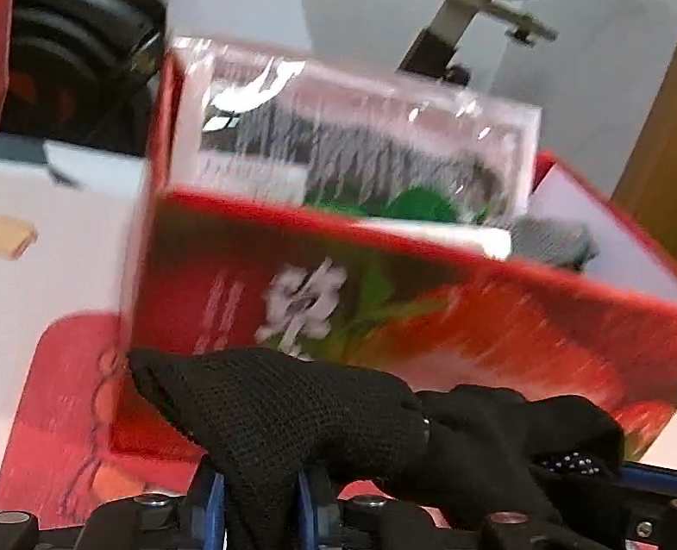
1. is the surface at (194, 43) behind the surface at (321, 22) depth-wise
no
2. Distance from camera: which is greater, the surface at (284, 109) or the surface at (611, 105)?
the surface at (611, 105)
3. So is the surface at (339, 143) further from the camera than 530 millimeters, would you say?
no
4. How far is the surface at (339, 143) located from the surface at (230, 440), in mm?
317 millimeters
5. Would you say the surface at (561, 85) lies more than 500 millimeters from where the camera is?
yes
